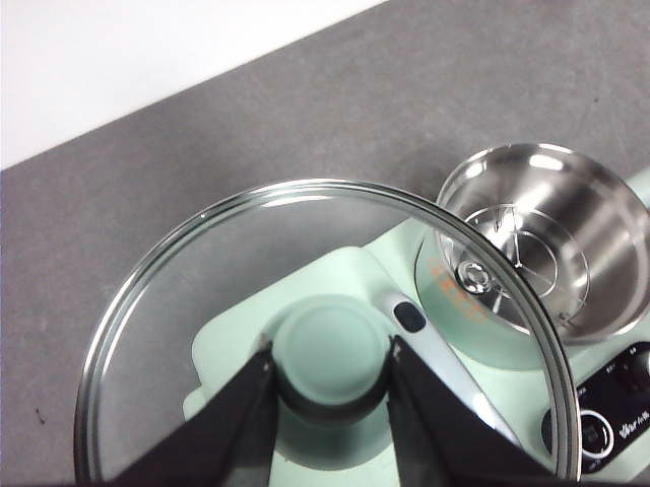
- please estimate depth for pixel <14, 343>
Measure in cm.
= 43.0
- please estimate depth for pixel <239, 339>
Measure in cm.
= 34.4
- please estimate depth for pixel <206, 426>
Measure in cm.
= 8.1
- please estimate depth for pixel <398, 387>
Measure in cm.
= 9.6
